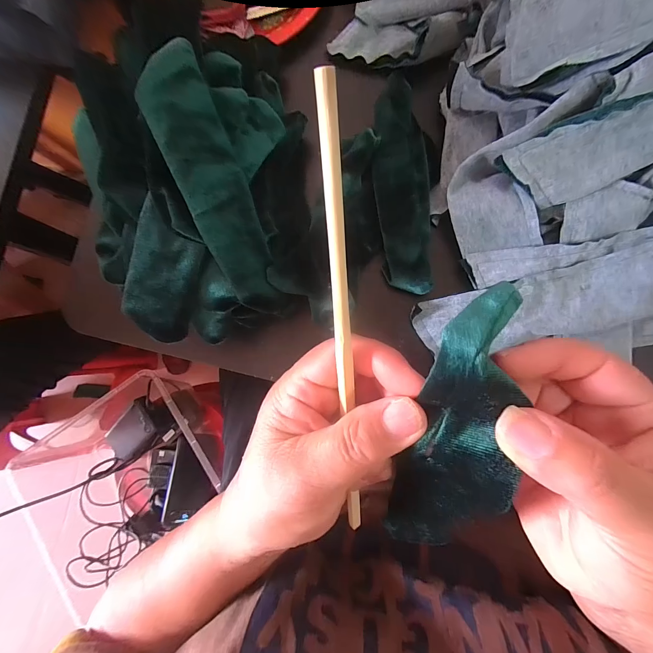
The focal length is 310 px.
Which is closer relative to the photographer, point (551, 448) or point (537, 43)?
point (551, 448)

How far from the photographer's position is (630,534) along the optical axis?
0.101m

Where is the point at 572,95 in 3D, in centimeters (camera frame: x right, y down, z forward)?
(14.3, -13.4, 18.2)

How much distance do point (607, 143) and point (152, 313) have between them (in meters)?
0.312

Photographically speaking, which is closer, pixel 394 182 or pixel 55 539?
pixel 394 182

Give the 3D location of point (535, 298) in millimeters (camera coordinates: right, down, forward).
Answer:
(149, -20, 223)

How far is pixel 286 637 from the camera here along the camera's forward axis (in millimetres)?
164

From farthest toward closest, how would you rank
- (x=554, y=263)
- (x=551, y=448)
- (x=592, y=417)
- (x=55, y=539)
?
(x=55, y=539) → (x=554, y=263) → (x=592, y=417) → (x=551, y=448)

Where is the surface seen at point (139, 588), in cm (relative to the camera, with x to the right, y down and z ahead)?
(-12.8, 18.0, 21.6)

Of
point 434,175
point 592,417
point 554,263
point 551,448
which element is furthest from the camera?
point 434,175

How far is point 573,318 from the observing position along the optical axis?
8.65 inches

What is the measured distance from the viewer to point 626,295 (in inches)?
8.53

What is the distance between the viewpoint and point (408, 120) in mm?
241

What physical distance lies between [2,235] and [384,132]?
364mm

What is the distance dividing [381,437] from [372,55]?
31.2 cm

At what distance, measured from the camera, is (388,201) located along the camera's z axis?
24.4 cm

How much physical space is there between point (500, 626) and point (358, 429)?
0.467 ft

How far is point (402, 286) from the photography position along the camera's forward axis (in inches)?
9.48

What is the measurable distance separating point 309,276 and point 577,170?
0.623 ft

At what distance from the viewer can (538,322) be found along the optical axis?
221 mm

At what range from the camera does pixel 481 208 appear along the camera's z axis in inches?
8.95

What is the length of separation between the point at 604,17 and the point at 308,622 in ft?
1.144

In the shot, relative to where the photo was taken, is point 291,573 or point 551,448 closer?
point 551,448
